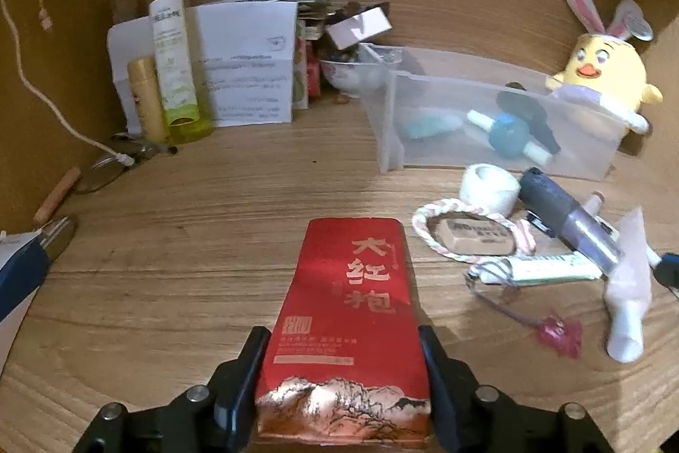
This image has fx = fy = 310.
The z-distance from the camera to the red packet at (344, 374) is 9.0 centimetres.
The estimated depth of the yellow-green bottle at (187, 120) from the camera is 27.0 centimetres.
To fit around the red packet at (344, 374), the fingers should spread 5.2 centimetres.
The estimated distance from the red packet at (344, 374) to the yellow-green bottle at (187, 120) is 29.8 centimetres.
